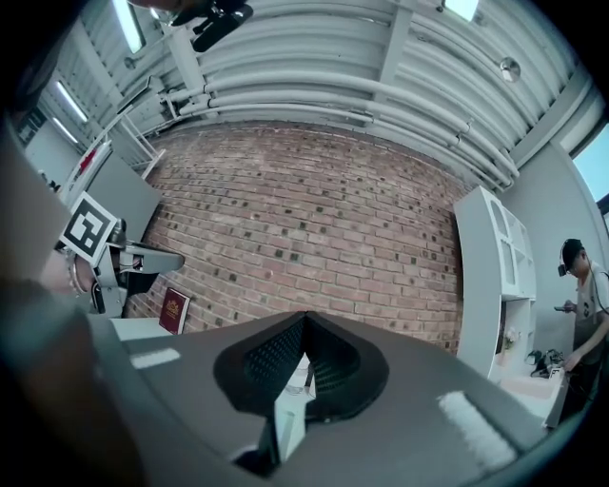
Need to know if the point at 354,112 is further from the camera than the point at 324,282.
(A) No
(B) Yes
B
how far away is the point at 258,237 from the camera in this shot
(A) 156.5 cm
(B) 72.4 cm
B
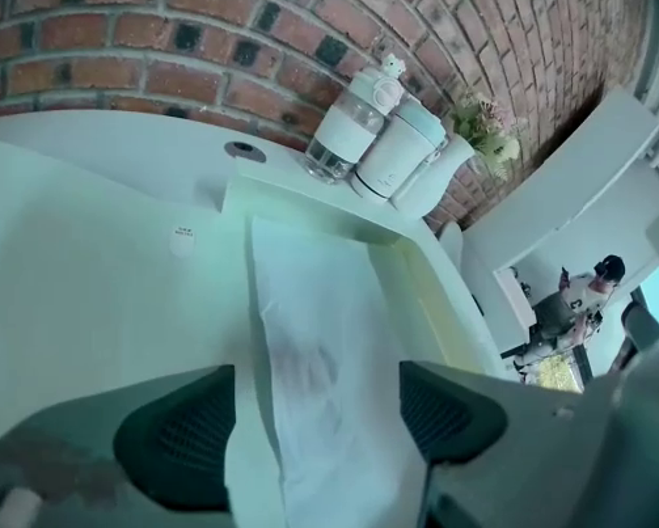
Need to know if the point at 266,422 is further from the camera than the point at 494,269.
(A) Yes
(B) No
B
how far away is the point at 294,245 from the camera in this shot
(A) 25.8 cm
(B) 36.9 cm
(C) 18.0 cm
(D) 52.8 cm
C
